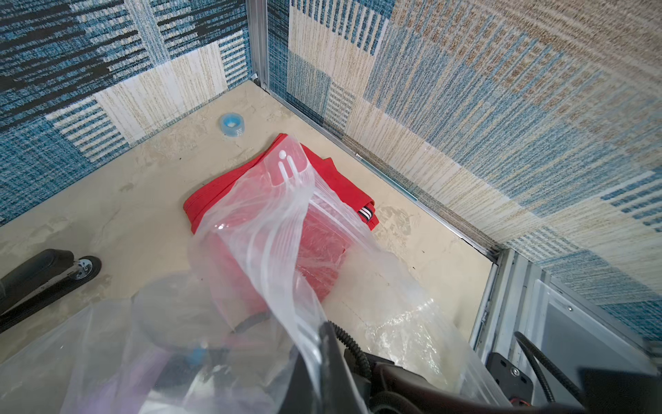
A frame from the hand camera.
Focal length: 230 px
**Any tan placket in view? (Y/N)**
N

**Work out how far the small blue tape roll seen at (x=231, y=124) is from the camera's viewpoint. Round it.**
53 centimeters

